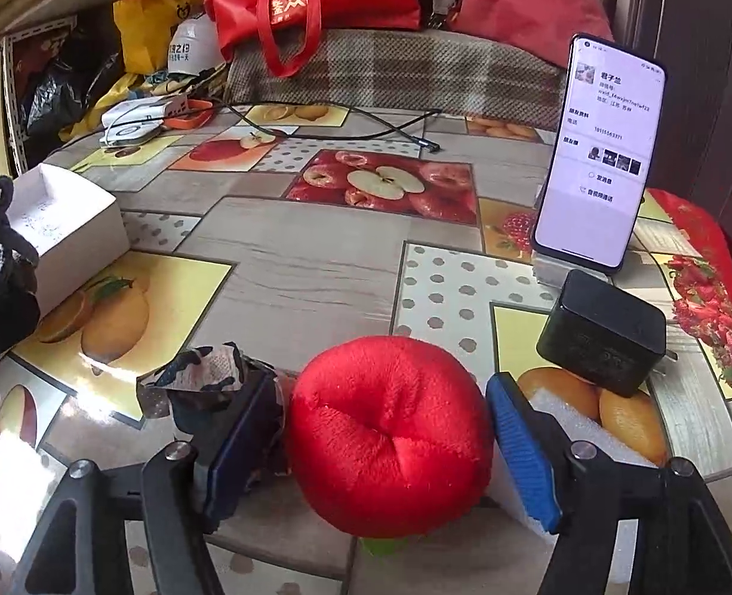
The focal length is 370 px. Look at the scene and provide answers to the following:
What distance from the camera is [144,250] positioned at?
0.772 ft

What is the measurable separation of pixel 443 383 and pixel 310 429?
0.134 ft

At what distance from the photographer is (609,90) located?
0.173m

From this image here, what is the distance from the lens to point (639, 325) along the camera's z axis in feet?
0.486

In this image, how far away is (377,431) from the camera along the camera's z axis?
0.325 feet

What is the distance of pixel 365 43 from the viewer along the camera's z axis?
51.6 cm

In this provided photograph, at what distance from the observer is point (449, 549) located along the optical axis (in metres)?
0.111

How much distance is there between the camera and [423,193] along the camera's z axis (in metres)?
0.303

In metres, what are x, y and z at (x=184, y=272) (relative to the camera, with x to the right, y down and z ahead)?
(-0.118, -0.015, 0.219)

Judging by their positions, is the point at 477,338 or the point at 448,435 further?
the point at 477,338

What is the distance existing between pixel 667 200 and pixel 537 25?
0.379 metres

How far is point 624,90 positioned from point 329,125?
35.0 cm

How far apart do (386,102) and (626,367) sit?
1.884 feet

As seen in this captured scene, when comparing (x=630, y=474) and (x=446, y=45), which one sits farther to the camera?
(x=446, y=45)

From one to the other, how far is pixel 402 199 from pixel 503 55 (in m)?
0.387

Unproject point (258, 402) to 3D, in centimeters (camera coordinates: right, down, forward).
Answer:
(-2.9, 2.9, 9.5)

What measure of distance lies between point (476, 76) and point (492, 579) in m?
0.629

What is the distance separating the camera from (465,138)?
40.4cm

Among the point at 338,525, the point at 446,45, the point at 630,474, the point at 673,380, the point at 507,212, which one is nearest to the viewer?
the point at 630,474

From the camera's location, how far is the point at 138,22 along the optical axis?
55.9 centimetres

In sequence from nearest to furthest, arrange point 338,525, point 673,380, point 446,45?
1. point 338,525
2. point 673,380
3. point 446,45

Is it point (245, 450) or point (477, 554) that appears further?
point (477, 554)

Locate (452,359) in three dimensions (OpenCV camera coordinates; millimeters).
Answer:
(28, 20, 116)
